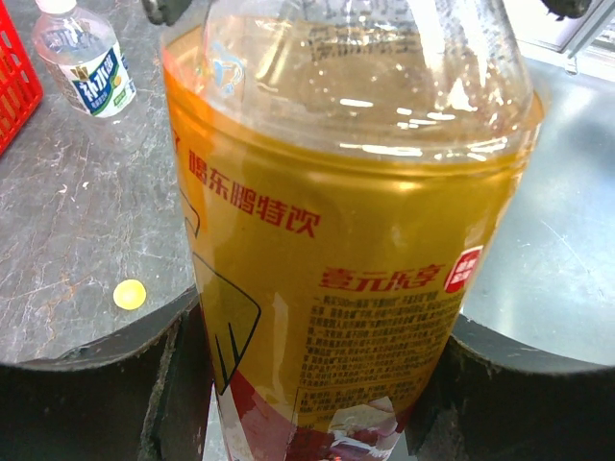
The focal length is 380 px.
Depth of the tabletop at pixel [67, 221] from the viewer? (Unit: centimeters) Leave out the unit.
43.3
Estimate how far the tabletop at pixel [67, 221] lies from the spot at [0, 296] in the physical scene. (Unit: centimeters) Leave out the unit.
10.0
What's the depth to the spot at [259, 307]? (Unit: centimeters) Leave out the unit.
6.8
